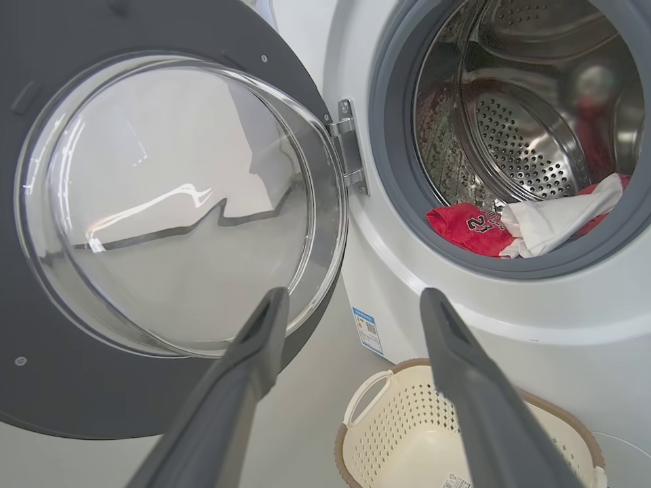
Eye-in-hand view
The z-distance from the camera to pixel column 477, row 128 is 61.9 cm.
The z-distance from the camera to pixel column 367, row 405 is 45.2 cm.
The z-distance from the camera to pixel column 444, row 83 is 57.8 cm.
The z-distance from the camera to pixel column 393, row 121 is 42.4 cm.
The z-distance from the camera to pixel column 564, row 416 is 36.1 cm.
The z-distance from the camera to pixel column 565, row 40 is 45.2 cm.
